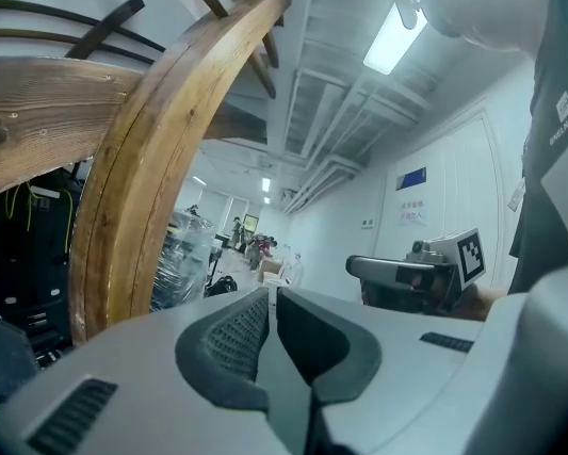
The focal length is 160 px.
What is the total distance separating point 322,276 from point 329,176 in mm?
1536

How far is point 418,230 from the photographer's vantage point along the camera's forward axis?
2.999ft

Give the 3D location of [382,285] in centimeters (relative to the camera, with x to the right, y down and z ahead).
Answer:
(12.3, 7.4, 18.3)

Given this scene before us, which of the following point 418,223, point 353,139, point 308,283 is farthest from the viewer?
point 308,283

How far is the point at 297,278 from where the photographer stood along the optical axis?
3.427m

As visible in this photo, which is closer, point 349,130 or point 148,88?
point 148,88

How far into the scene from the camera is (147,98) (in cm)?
20.1

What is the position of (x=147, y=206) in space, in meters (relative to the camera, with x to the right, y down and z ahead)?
(-0.274, -0.038, 0.260)

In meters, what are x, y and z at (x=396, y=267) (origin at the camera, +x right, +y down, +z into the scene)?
(0.136, 0.051, 0.173)

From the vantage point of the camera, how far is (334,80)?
922 mm

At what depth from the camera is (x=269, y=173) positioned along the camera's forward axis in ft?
10.519

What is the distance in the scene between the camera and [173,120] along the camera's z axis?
0.777ft

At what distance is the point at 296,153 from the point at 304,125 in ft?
1.641

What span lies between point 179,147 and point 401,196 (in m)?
1.452

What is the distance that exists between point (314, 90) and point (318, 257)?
2.415 meters

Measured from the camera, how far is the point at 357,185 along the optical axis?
1959mm

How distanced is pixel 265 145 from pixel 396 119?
5.937ft

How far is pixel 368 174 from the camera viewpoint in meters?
1.732

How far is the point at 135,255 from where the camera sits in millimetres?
261

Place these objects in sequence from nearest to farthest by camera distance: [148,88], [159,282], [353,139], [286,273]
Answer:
[148,88]
[159,282]
[353,139]
[286,273]

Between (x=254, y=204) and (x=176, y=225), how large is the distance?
3498 mm

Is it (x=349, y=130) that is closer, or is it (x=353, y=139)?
(x=349, y=130)

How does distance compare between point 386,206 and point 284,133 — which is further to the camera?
point 284,133
